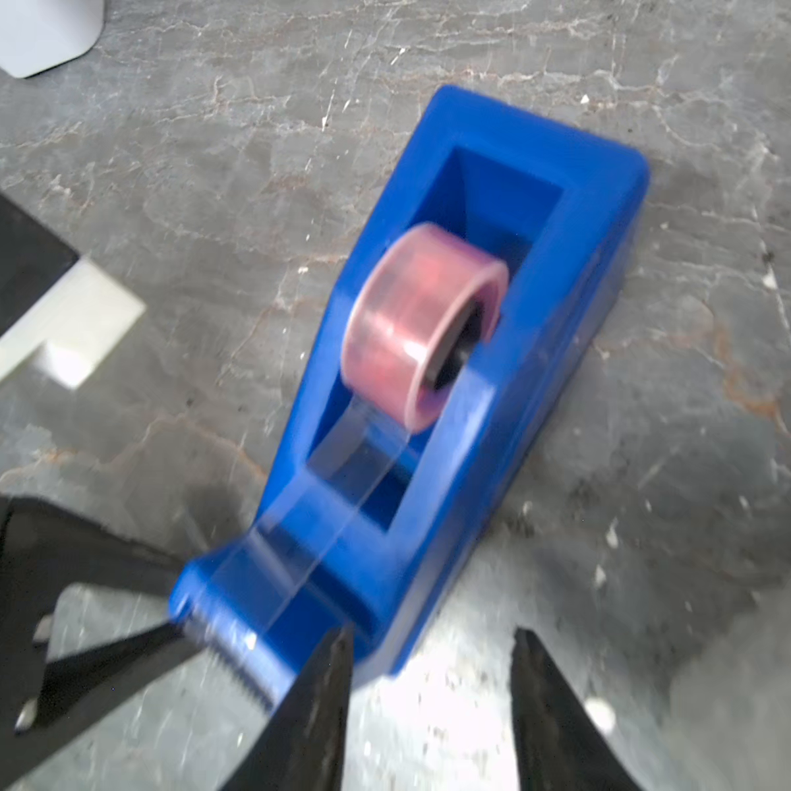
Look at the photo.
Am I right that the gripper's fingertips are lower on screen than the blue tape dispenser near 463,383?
Yes.
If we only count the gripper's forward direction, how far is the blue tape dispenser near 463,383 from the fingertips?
0.027 meters.
